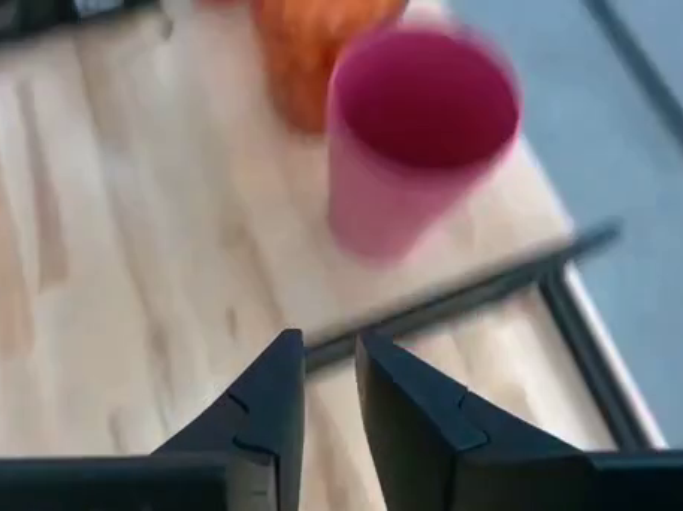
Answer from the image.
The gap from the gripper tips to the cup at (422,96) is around 0.161 meters.
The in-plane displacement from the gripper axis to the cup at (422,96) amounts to 0.048 meters to the right and 0.051 meters up.
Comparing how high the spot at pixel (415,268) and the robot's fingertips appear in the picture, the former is higher.
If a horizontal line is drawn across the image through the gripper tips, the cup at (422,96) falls above it.
